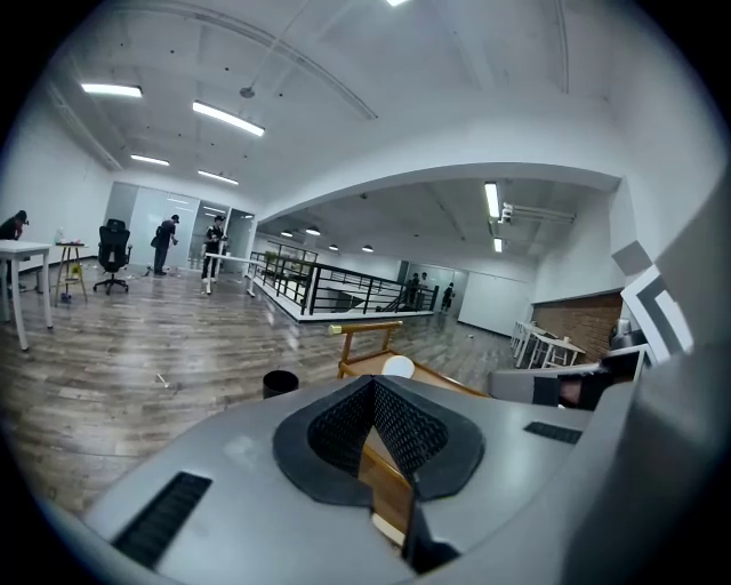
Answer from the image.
### The spot at (303, 186) further away than the low wooden rack located at (363, 345)? Answer yes or no.
yes

### Between the spot at (455, 269) and the spot at (276, 325), which is nearer the lens? Tell me briefly.
The spot at (276, 325) is closest.

### For the log: distance between the spot at (276, 325) and the low wooden rack located at (363, 345)? Tell me briefly.
roughly 4.3 ft

### Depth comparison between the spot at (271, 360) and the spot at (515, 346): which is farther? Tell me briefly.
It's the spot at (515, 346).

### Depth to the spot at (506, 363), please. Tell me briefly.
About 8.7 ft.

